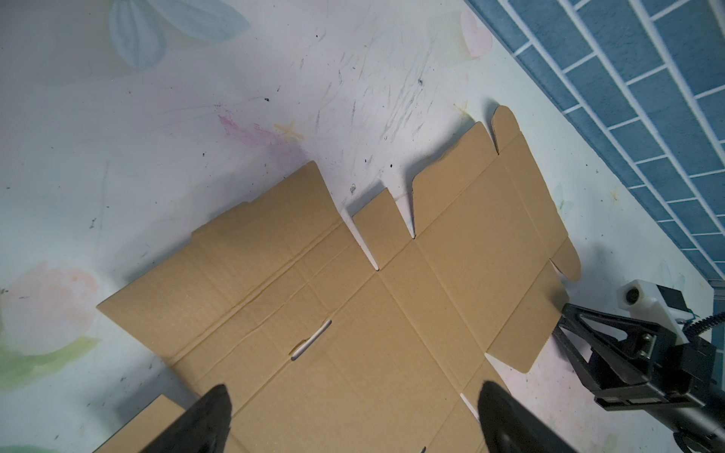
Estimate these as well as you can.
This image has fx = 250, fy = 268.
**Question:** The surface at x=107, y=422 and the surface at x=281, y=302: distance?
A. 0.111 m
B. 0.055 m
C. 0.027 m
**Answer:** A

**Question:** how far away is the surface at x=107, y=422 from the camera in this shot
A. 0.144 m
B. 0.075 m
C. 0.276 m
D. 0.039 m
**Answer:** A

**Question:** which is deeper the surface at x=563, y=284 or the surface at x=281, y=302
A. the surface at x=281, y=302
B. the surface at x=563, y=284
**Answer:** B

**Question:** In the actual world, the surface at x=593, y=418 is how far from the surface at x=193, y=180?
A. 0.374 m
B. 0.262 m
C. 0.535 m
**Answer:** C

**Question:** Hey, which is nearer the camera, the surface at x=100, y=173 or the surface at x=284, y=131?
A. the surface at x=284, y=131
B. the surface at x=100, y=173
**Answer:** B

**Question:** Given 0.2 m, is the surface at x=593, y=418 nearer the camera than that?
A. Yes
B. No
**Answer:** B

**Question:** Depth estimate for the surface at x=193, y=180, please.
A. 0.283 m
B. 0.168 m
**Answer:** B

